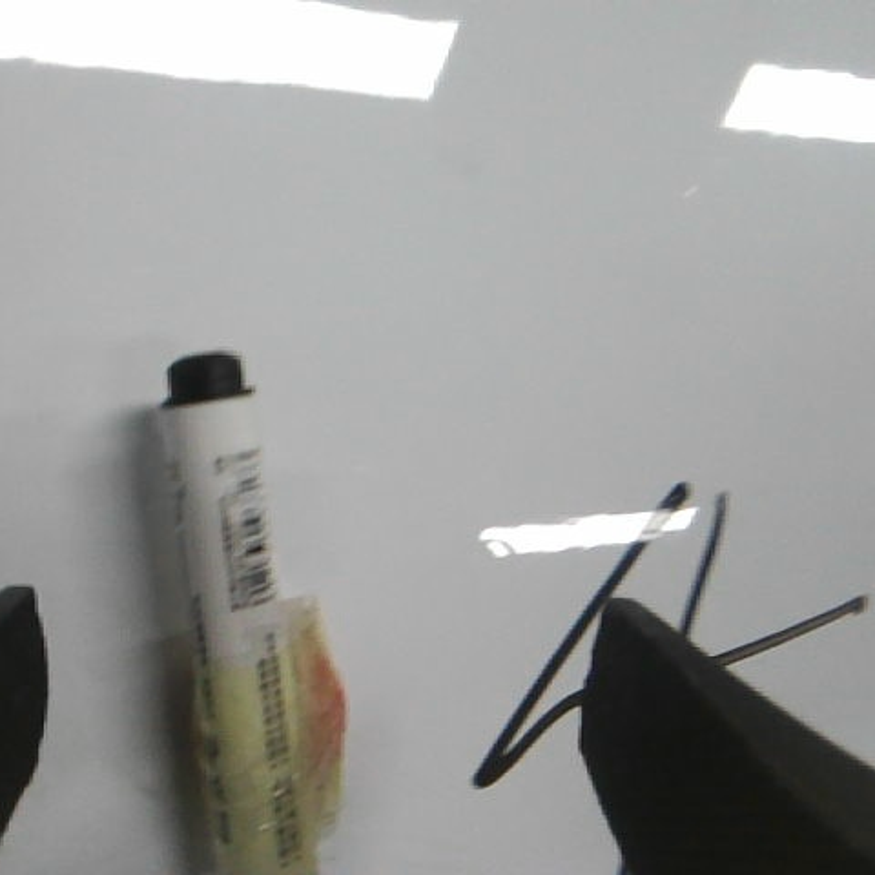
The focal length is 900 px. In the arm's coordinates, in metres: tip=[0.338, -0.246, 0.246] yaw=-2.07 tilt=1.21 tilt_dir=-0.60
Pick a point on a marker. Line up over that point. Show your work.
Marker: at (239, 604)
Going straight down, the gripper lands at: (217, 835)
Offset right in the picture ~ -0.006 m (measured in the arm's xy plane; from this camera angle, the point appears right of the landing spot)
Offset up in the picture ~ 0.025 m
Picture right, in the arm's axes = (cos(yaw), sin(yaw)) = (cos(-2.07), sin(-2.07)) = (-0.479, -0.878)
Picture up, in the arm's axes = (-sin(yaw), cos(yaw)) = (0.878, -0.479)
Move = offset right * picture right + offset up * picture up = -0.006 * (-0.479, -0.878) + 0.025 * (0.878, -0.479) = (0.025, -0.007) m
Goal = tip + move = (0.338, -0.246) + (0.025, -0.007) = (0.363, -0.253) m
Distance to move = sqrt(0.025**2 + (-0.007)**2) = 0.026 m
Lined up to begin with (within 0.02 m)? 0.026 >= 0.02, so no
